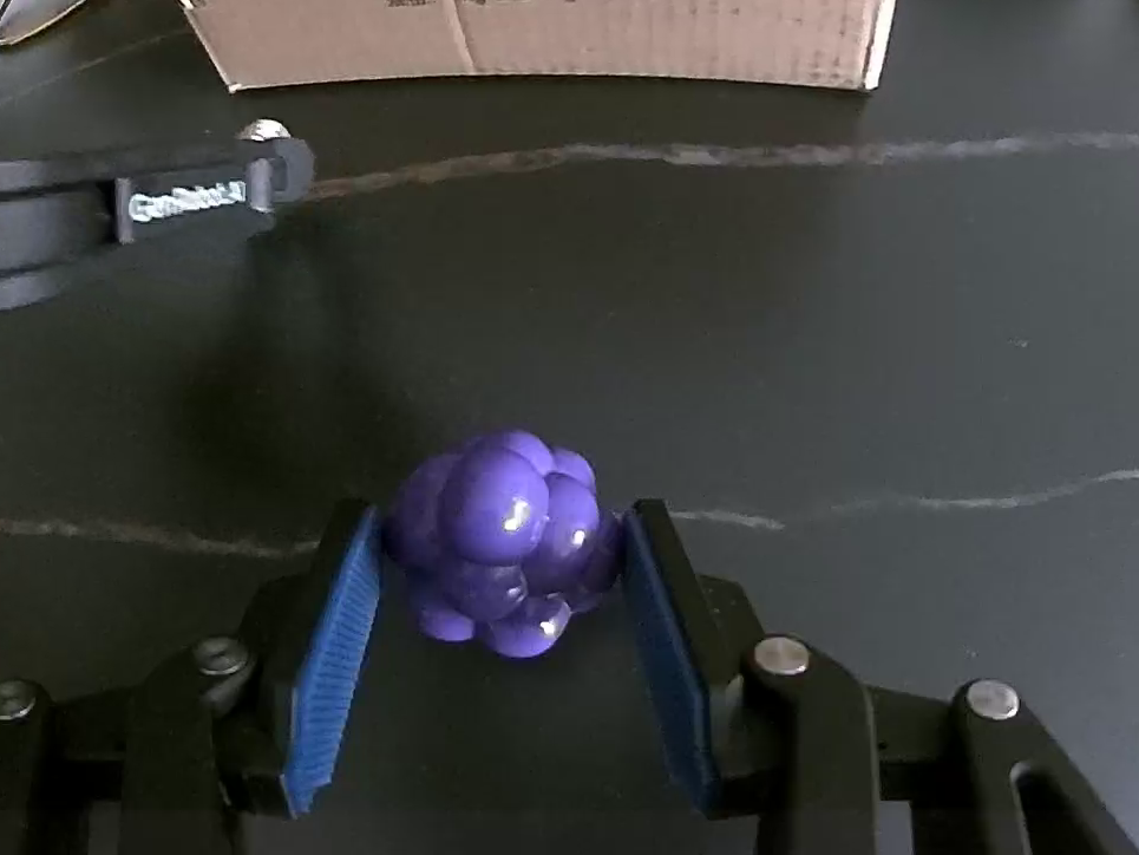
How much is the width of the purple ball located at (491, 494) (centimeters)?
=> 1.5 cm
